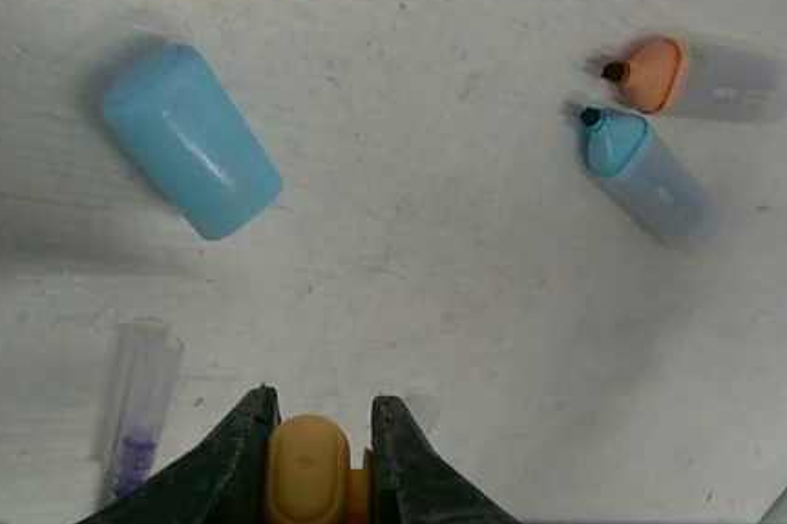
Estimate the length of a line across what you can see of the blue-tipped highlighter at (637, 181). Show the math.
Real size ≈ 2.4 cm
Edge pixels: (616, 200), (671, 152)
Size in the image = √((671 - 616)² + (200 - 152)²) = 73 px
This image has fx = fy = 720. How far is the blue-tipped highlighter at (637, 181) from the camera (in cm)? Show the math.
Distance = focal length × real size / size in the image = 720 × 2.4 / 73 = 23.7 cm
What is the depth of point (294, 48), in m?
0.17
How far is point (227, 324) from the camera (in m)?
0.20
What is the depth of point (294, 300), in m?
0.21
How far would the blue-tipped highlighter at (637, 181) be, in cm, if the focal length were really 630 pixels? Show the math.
Distance = focal length × real size / size in the image = 630 × 2.4 / 73 = 20.7 cm
